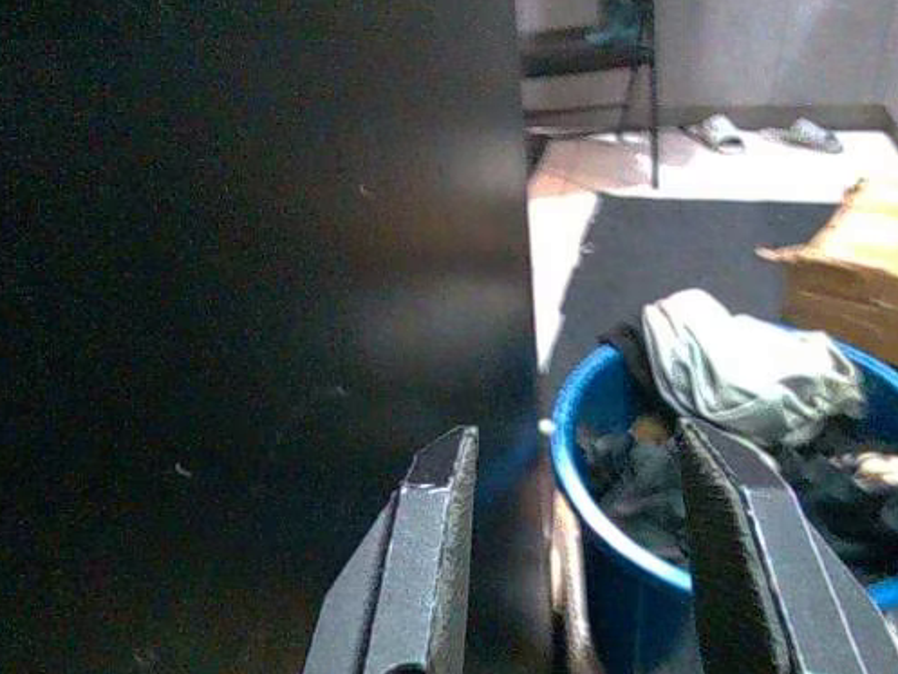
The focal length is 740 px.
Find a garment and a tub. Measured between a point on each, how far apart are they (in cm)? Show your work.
Garment: at (741, 367), depth ≈ 59.7 cm
Tub: at (617, 537), depth ≈ 49.2 cm
Gap across the image ≈ 16.5 cm
Depth gap = 59.7 - 49.2 = 10.5 cm
Straight-line distance = sqrt(gap across the image^2 + depth gap^2) = sqrt(16.5^2 + 10.5^2) = 19.6 cm
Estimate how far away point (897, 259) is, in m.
1.220
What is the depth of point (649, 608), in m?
0.512
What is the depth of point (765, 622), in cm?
7.1
